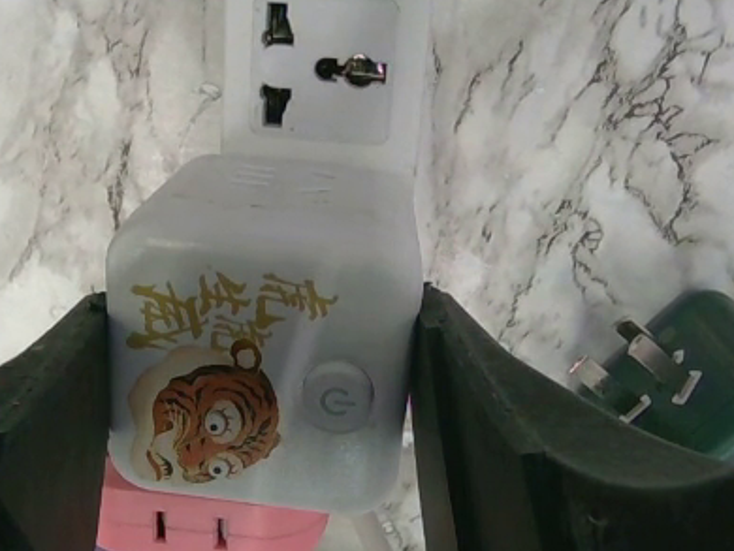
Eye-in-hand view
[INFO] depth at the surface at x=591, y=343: 22.7 centimetres
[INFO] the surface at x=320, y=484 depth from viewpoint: 14.2 centimetres
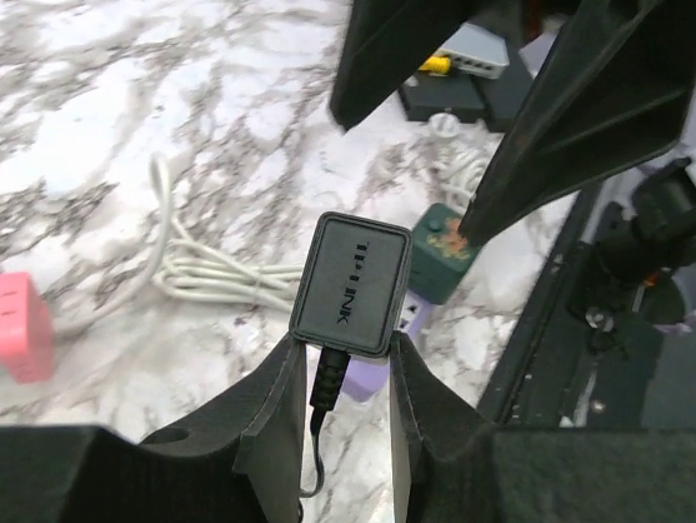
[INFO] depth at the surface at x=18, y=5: 52.9 centimetres
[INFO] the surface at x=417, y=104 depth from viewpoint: 58.1 centimetres
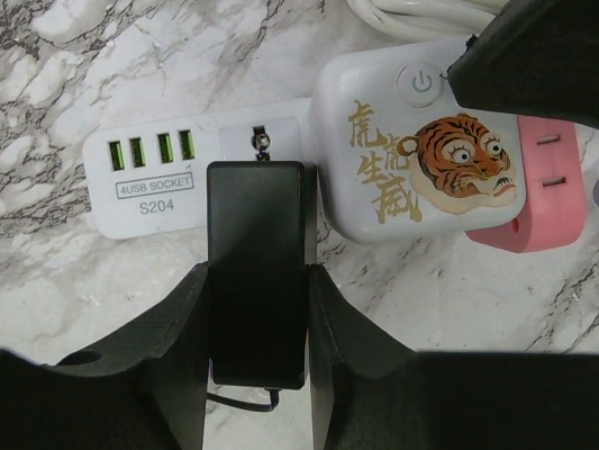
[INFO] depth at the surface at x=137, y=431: 6.5 centimetres
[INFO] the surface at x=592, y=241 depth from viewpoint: 22.3 centimetres
